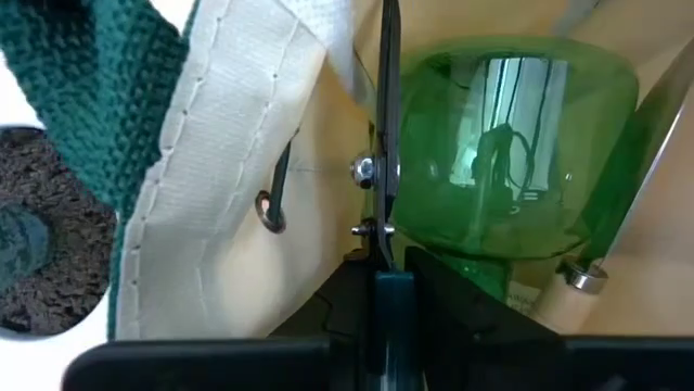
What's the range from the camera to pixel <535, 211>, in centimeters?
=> approximately 10.2 cm
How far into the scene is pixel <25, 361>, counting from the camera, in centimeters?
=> approximately 12.5 cm
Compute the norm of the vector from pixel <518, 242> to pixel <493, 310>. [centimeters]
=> approximately 4.4 cm
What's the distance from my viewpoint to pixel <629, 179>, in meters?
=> approximately 0.105 m
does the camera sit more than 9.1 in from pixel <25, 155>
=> nope
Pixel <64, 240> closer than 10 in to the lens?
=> yep
